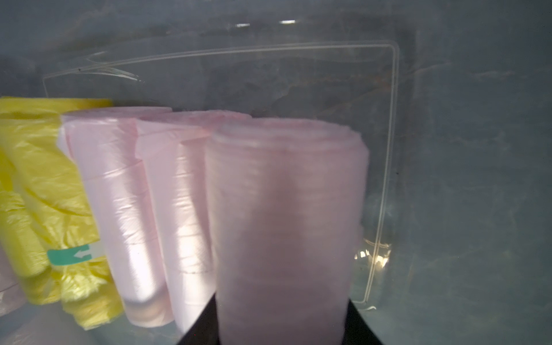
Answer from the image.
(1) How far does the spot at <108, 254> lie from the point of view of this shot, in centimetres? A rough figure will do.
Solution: 11 centimetres
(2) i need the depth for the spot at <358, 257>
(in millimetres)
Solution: 120 millimetres
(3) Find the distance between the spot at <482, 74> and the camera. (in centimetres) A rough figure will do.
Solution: 8 centimetres
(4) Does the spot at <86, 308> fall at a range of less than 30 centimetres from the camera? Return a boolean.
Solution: true
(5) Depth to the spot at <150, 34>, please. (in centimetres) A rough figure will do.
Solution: 11 centimetres
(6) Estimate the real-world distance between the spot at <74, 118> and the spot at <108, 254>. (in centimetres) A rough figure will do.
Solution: 7 centimetres
